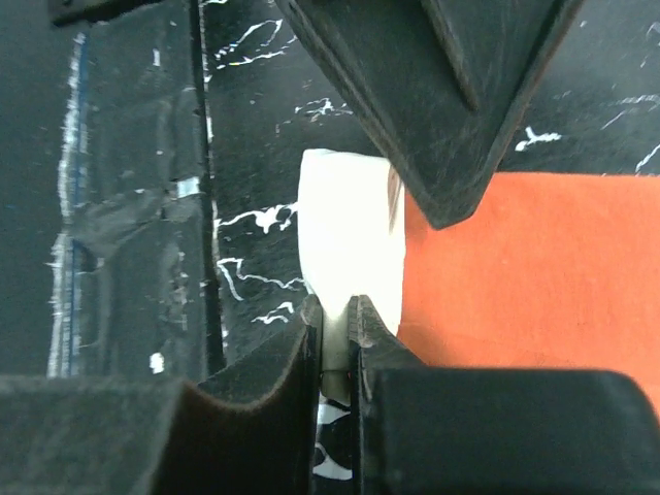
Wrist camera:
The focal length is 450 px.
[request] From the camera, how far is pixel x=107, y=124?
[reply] 22.6 cm
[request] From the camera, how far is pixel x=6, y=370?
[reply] 19.6 cm
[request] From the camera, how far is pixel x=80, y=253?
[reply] 20.6 cm
